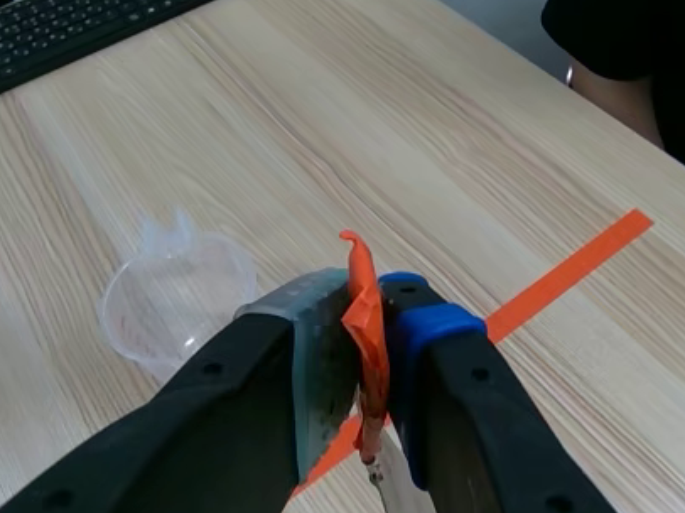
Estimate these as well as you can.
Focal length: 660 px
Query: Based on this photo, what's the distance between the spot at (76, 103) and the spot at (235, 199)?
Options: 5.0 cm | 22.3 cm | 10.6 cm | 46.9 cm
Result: 22.3 cm
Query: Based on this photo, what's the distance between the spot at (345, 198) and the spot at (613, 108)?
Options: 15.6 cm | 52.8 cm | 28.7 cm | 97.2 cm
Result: 28.7 cm
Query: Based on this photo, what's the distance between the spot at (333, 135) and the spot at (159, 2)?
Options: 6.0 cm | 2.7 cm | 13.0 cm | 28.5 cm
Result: 28.5 cm
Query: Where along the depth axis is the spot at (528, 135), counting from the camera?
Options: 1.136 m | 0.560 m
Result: 0.560 m
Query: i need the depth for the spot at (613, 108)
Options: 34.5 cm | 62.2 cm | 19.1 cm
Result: 62.2 cm
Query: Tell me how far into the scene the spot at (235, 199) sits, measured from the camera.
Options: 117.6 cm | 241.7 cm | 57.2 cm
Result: 57.2 cm
